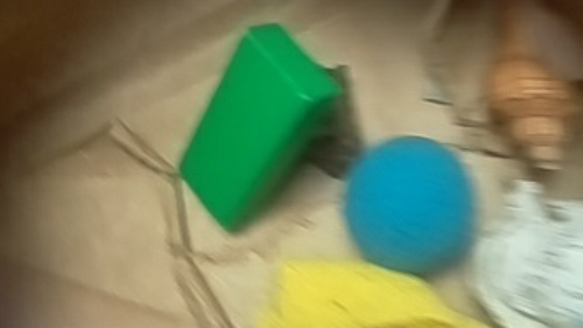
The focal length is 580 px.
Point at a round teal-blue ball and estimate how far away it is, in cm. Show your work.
Pixel: (409, 201)
Endpoints: (410, 136), (410, 272)
Apparent size = 272 − 136 = 136 px
Physical size ≈ 4.1 cm
Depth = focal length × physical size ÷ apparent size = 580 × 4.1 ÷ 136 = 17.5 cm
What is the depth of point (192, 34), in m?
0.212
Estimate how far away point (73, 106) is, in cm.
20.8
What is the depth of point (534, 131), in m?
0.179
